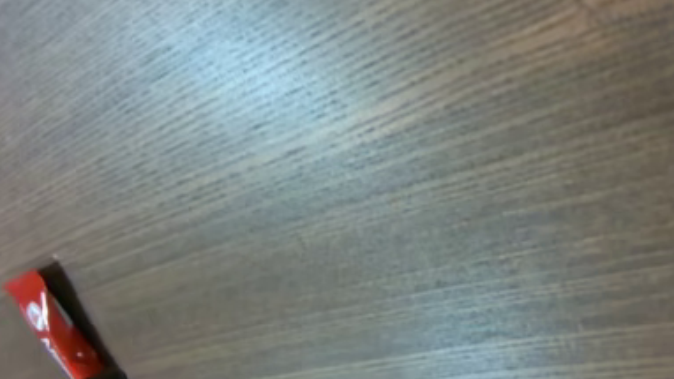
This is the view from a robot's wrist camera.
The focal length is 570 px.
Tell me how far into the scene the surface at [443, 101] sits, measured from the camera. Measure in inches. 6.9 inches.
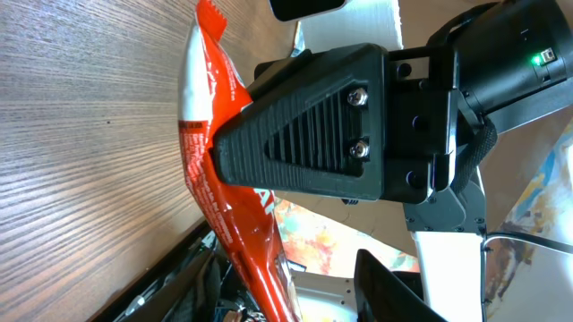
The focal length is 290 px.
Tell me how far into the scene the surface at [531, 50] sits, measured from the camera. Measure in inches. 6.0 inches.
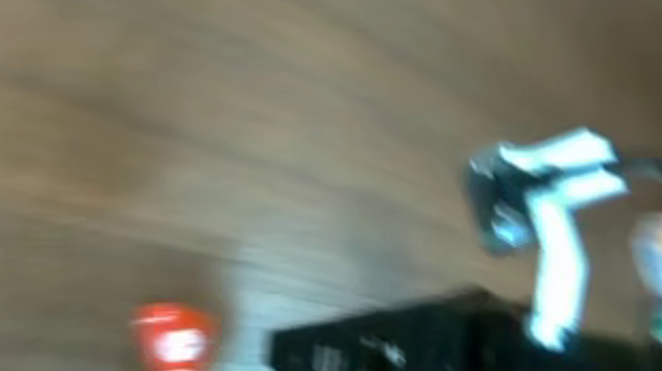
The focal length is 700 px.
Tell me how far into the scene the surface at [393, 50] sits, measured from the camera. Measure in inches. 18.1 inches.
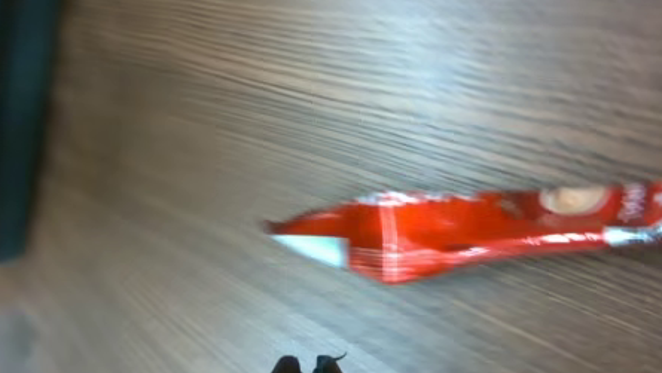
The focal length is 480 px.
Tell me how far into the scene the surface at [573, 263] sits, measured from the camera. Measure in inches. 5.4 inches.
